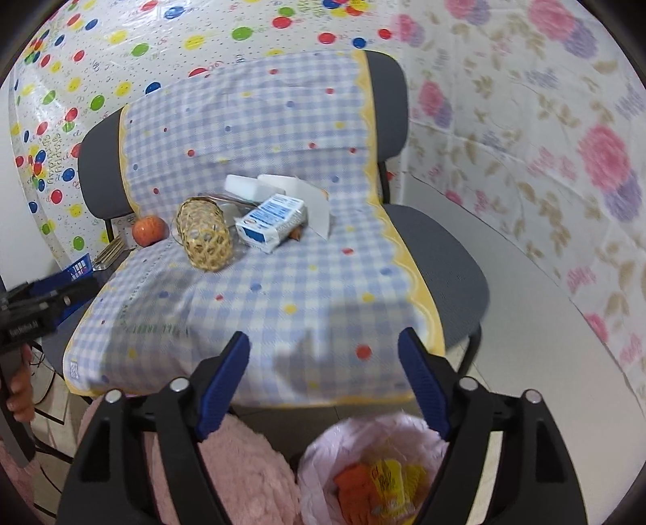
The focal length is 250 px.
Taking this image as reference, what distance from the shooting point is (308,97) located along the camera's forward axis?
400 millimetres

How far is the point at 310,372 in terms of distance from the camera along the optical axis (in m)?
0.235

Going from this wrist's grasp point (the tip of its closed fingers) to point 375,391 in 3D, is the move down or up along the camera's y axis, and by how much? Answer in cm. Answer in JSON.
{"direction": "down", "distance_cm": 9.8}

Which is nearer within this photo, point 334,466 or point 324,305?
point 324,305

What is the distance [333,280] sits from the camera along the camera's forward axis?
12.46 inches

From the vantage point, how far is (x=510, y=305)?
18.61 inches

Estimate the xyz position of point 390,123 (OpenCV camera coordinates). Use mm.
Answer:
(137, -300, 424)

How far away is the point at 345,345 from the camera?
24.5cm

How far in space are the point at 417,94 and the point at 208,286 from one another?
74.2 centimetres

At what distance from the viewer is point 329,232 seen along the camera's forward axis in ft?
1.381

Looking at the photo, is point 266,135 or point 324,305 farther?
point 266,135

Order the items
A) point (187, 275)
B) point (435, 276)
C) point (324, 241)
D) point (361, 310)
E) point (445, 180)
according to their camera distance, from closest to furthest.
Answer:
point (361, 310) < point (435, 276) < point (187, 275) < point (324, 241) < point (445, 180)

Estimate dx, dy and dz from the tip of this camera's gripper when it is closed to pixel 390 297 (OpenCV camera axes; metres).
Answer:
(0.078, -0.007, 0.152)

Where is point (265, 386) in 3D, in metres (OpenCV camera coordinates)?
(-0.060, 0.119, 0.237)

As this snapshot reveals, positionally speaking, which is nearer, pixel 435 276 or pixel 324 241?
pixel 435 276

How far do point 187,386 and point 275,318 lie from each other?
0.679ft

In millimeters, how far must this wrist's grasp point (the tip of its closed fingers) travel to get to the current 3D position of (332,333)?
128

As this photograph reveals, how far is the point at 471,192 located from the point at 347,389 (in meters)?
0.549

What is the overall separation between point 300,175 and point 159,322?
37.8cm

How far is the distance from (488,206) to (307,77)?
0.490 metres

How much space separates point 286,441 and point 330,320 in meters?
0.492

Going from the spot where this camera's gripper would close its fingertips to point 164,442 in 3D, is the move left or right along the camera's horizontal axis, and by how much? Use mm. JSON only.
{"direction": "left", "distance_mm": 42}

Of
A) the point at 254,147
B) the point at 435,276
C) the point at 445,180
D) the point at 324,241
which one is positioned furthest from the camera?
the point at 445,180

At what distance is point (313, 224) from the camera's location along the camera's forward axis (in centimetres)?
42.1

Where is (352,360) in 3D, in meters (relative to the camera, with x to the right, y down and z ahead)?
(0.030, 0.087, 0.236)

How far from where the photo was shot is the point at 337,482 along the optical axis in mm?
350

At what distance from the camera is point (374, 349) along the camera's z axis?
0.786ft
